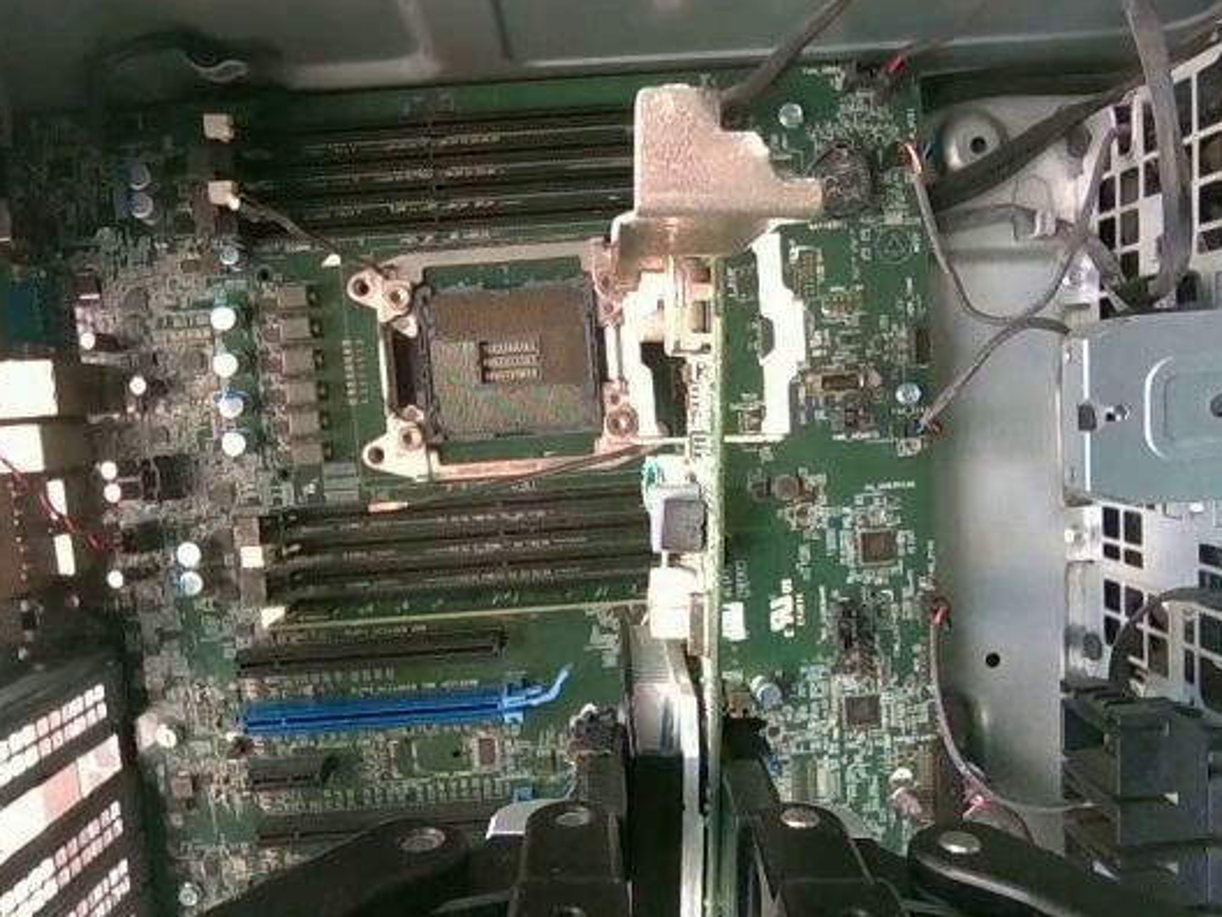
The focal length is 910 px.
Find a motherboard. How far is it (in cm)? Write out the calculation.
Location: (422, 482)
Edge pixels: (88, 515), (925, 443)
Apparent span = √((925 - 88)² + (515 - 443)²) = 840 px
Real span ≈ 28.5 cm
Depth = focal length × real span / apparent span = 910 × 28.5 / 840 = 30.9 cm
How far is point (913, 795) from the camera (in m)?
0.322
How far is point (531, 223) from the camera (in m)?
0.302
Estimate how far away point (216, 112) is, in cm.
29.5
